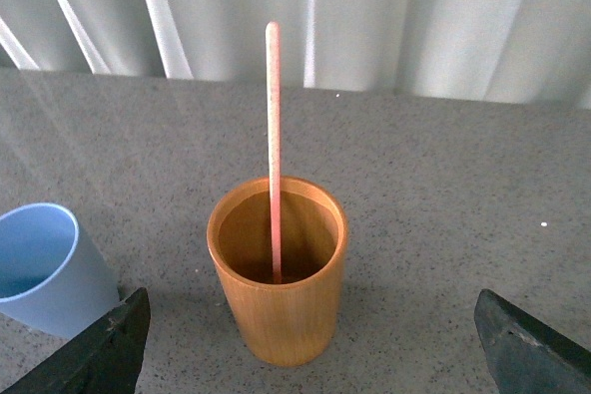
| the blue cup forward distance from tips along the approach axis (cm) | 17.4 |
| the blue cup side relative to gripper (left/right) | left |
